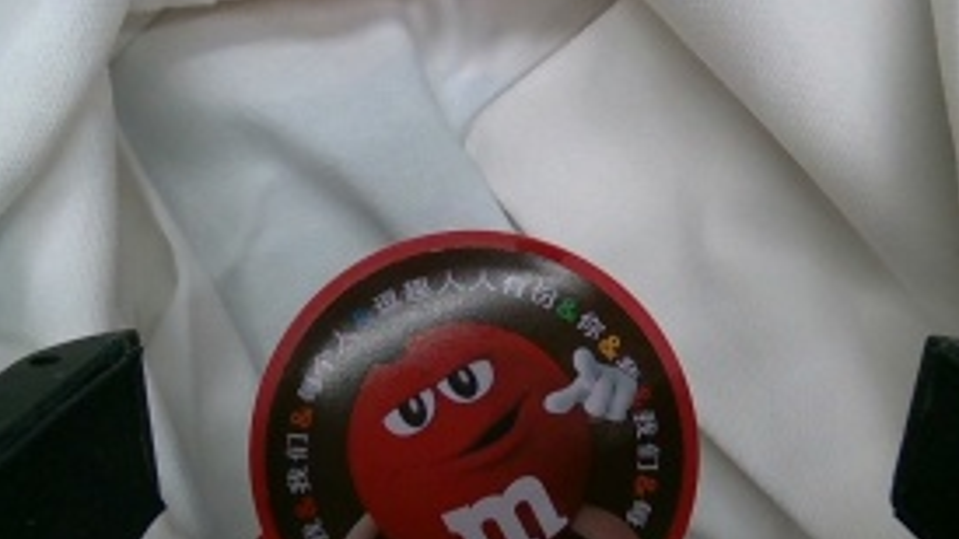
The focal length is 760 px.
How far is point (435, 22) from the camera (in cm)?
18.7
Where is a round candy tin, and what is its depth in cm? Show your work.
Position in the image: (474, 453)
Endpoints: (253, 455), (694, 455)
Span in the image = 694 - 253 = 441 px
Physical span ≈ 6.0 cm
Distance = focal length × physical span / span in the image = 760 × 6.0 / 441 = 10.3 cm
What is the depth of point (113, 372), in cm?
8.2
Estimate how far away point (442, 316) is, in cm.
10.4
